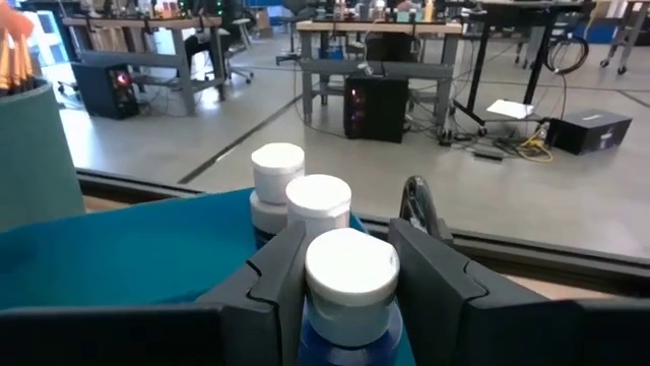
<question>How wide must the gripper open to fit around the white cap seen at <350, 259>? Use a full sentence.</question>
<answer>A gripper closing on the white cap seen at <350, 259> needs an opening of about 1.0 in.</answer>
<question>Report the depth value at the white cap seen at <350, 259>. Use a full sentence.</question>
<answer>The image puts the white cap seen at <350, 259> at a depth of 3.5 in.</answer>
